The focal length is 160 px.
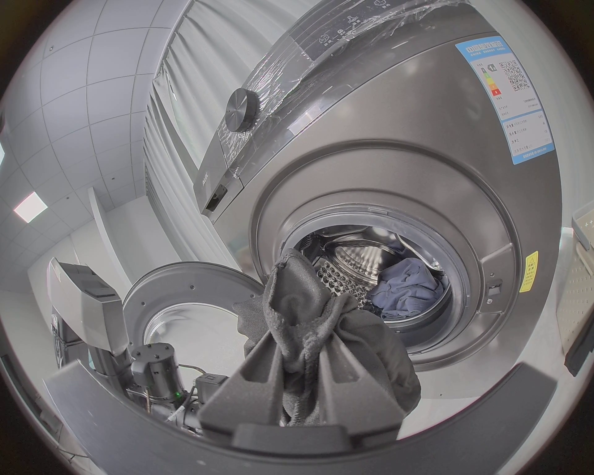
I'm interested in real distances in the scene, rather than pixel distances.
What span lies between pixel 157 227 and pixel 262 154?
3586 millimetres

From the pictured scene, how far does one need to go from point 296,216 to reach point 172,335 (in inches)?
14.90

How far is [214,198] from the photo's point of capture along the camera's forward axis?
31.4 cm

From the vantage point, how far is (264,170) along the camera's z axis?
207 millimetres

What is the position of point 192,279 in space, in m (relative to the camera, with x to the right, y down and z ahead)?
(-0.212, 0.088, 0.288)

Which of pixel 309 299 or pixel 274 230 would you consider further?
pixel 274 230

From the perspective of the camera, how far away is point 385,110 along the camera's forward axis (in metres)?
0.10

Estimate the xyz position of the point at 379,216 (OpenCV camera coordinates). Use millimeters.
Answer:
(88, -21, 158)

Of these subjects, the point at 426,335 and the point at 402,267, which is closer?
the point at 426,335

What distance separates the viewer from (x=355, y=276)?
58.7 cm

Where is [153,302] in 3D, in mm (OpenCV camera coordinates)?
(-304, 140, 256)

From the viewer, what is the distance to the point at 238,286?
0.32 metres

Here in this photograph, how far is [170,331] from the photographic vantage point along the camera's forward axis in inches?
10.58

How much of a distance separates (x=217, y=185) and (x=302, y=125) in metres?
0.20

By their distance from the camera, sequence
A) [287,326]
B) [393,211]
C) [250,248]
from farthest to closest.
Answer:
1. [250,248]
2. [393,211]
3. [287,326]

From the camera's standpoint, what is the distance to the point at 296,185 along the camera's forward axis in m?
0.21

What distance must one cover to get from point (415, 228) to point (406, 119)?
104mm

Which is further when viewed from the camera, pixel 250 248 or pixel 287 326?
pixel 250 248

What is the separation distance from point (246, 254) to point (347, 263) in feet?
1.30

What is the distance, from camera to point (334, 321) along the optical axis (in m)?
0.07

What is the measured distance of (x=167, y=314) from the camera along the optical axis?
26.8 centimetres

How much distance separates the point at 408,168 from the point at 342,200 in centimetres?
8.0

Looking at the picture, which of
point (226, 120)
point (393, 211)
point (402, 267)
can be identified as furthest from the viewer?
point (402, 267)
